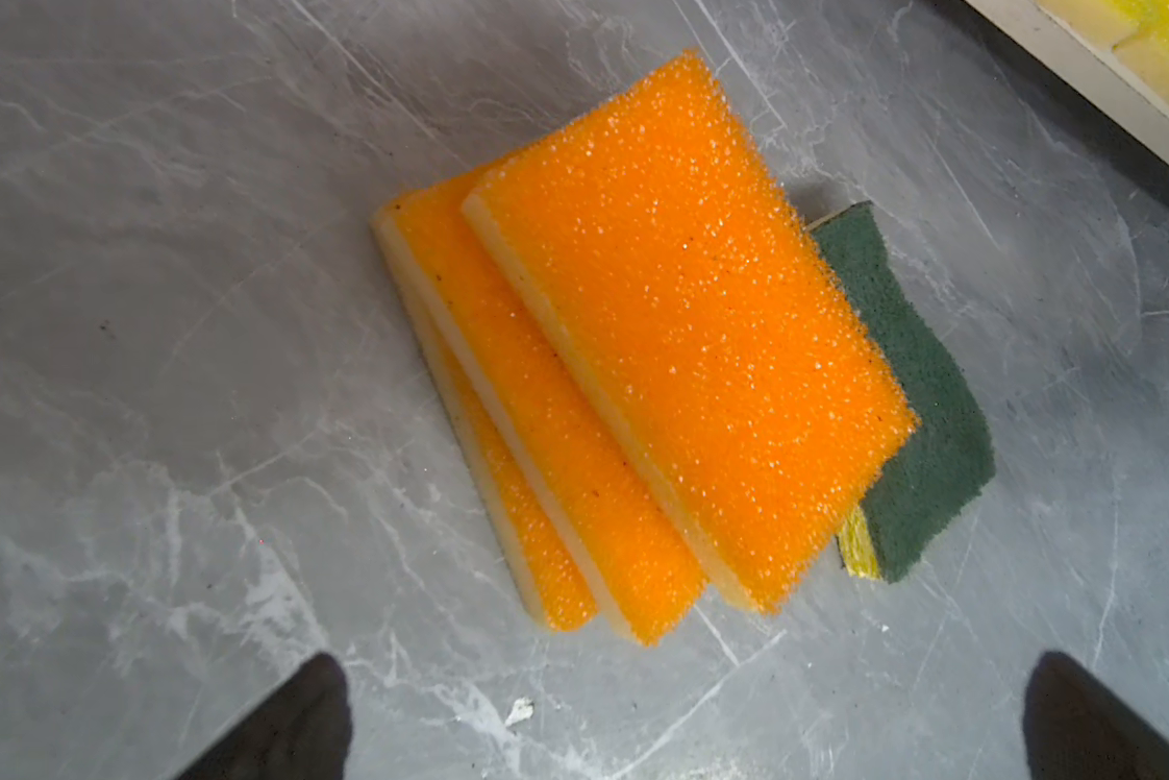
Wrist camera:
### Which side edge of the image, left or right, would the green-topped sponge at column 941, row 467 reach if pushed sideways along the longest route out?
Left.

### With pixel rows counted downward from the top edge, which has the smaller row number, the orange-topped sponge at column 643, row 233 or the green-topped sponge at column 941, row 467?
The orange-topped sponge.

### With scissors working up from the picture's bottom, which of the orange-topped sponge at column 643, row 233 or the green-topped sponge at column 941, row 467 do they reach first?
The green-topped sponge.

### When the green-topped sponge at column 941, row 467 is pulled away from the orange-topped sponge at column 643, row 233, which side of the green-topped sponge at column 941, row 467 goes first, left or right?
Right.

